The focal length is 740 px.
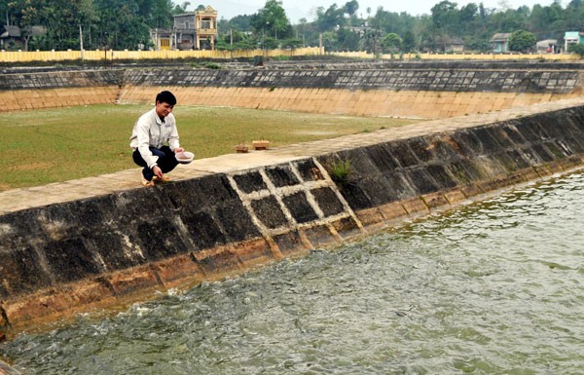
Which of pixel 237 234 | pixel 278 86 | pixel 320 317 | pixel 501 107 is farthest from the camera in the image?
pixel 278 86

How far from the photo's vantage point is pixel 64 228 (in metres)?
7.82

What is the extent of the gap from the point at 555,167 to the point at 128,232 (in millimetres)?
9951

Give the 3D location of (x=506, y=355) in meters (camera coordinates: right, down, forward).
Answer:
(1.81, 1.41, 6.21)

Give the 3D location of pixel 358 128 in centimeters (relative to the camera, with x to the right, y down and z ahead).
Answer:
(187, -166, 2066)

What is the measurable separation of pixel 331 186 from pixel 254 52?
69.3m

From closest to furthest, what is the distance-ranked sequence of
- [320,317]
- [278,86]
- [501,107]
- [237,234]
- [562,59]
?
1. [320,317]
2. [237,234]
3. [501,107]
4. [278,86]
5. [562,59]

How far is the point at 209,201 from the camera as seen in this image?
9203mm

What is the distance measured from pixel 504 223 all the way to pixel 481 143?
3999mm

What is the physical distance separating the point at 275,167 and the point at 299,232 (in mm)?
1238

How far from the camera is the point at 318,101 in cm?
2852

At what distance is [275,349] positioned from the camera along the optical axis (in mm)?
6383

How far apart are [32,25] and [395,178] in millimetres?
63664

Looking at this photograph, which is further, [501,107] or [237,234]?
[501,107]

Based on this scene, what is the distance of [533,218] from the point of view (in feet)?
35.1

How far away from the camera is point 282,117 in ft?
82.2

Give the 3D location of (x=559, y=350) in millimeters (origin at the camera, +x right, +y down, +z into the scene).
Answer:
(2272, 1382, 6270)

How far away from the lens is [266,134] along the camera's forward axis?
18.7m

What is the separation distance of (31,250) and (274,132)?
12062 mm

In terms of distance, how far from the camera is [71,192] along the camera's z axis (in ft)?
28.7

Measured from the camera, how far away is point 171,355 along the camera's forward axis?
6.28m

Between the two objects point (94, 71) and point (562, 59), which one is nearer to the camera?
point (94, 71)

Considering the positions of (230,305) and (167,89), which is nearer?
(230,305)
